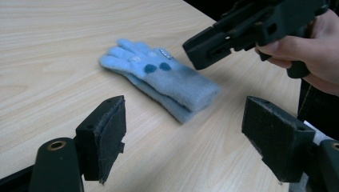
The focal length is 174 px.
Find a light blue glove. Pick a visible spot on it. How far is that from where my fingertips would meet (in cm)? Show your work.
Where the fingertips would meet: pixel (184, 107), depth ≈ 11.4 cm
Light blue glove: pixel (160, 82), depth ≈ 17.7 cm
Forward = object depth − fingertip depth = 17.7 − 11.4 = 6.3 cm
Right of the fingertips ≈ -1.9 cm
Down from the fingertips ≈ -2.2 cm
Straight-line distance = √(forward² + right² + down²) = √(6.3² + (-1.9)² + (-2.2)²) = 6.9 cm
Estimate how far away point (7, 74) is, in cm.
15.1
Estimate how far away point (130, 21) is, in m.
0.30
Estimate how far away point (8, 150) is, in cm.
11.4
